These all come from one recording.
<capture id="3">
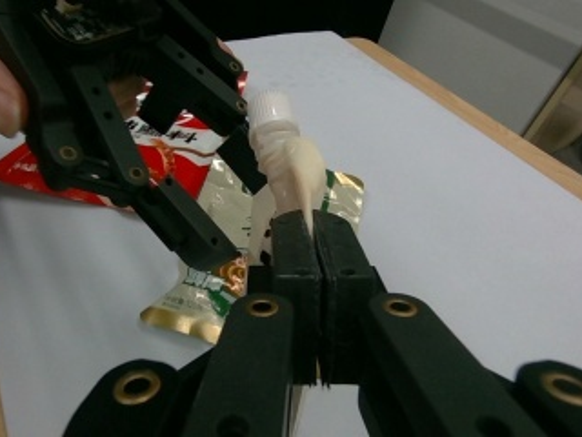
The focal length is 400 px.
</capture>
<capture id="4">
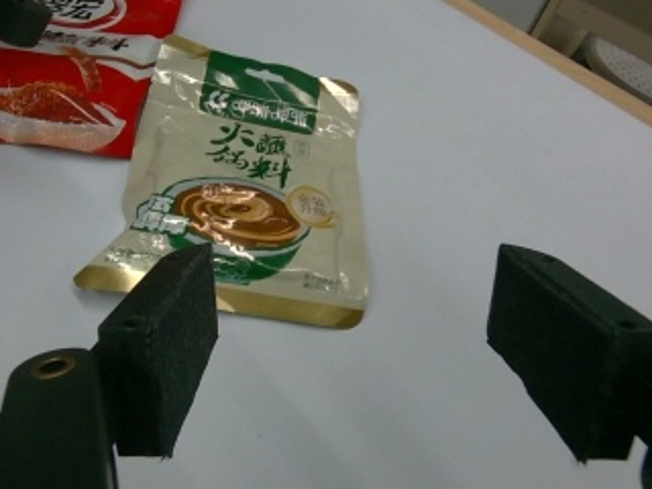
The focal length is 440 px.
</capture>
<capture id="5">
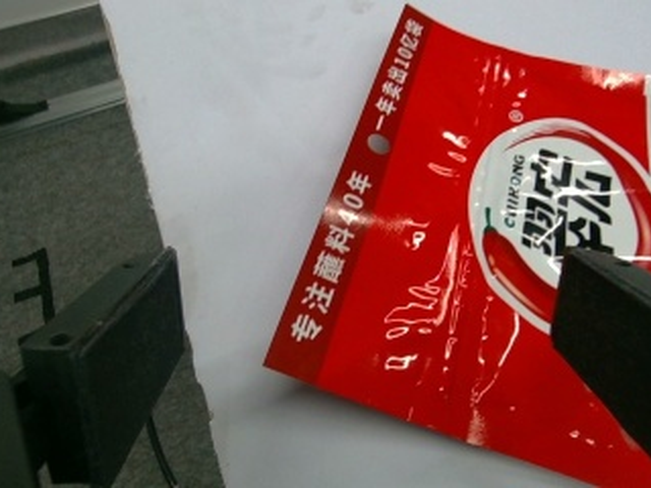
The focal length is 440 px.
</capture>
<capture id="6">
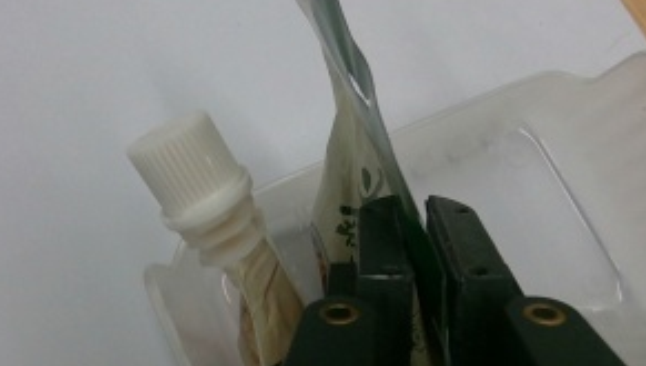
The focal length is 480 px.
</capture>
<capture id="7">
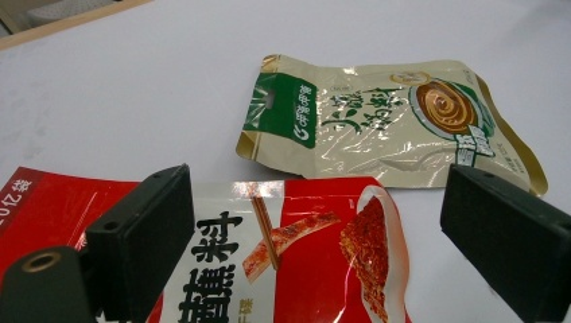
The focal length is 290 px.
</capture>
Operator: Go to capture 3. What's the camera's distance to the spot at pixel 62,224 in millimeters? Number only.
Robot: 273
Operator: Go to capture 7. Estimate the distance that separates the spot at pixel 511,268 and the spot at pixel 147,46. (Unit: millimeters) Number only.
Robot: 330
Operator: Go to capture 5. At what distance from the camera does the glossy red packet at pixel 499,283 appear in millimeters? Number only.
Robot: 135
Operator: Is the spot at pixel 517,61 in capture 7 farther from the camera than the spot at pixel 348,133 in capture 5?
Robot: Yes.
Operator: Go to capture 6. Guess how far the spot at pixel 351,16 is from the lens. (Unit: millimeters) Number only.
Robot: 303
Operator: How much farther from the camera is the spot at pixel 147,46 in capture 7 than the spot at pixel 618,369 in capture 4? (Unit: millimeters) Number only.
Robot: 226
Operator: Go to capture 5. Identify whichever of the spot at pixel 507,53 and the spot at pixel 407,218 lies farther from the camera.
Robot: spot at pixel 507,53
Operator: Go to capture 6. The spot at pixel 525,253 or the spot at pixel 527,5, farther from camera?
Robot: spot at pixel 527,5
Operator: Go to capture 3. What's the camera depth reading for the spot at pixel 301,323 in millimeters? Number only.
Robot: 80
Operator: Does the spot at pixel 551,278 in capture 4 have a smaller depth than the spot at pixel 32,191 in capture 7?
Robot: Yes.
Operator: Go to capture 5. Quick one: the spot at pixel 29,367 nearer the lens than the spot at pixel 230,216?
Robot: Yes.
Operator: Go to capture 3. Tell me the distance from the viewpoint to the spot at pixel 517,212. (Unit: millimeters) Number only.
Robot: 374
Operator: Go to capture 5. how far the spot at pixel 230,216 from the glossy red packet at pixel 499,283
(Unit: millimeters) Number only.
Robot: 93
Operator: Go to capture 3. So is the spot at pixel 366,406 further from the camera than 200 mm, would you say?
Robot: No.
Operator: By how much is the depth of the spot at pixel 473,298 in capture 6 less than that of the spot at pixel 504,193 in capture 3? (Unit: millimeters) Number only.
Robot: 318
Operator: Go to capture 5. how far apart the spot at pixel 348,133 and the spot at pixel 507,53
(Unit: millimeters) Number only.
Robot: 75
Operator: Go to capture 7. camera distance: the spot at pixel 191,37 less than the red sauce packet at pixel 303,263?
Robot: No.
